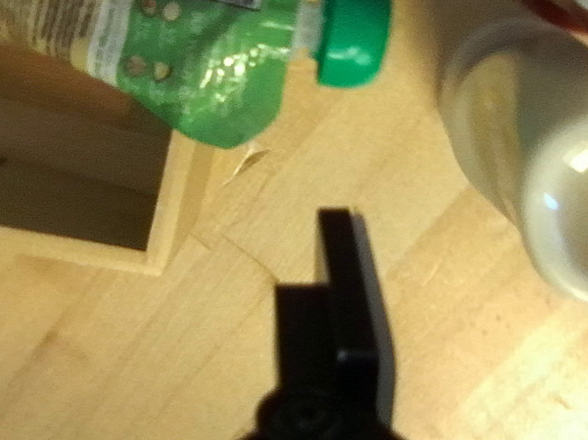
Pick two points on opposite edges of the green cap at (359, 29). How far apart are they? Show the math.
True span ≈ 1.7 cm
Edges: (323, 25), (388, 33)
Span in pixels = √((388 − 323)² + (33 − 25)²) = 65 px
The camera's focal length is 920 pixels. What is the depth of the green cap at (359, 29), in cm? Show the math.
Distance from the camera = focal length × true span ÷ span in pixels = 920 × 1.7 ÷ 65 = 24.1 cm
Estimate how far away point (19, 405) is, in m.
0.381
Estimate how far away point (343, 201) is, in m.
0.342
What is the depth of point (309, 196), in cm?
34.3
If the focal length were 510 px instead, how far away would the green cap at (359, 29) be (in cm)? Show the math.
Distance from the camera = focal length × true span ÷ span in pixels = 510 × 1.7 ÷ 65 = 13.3 cm
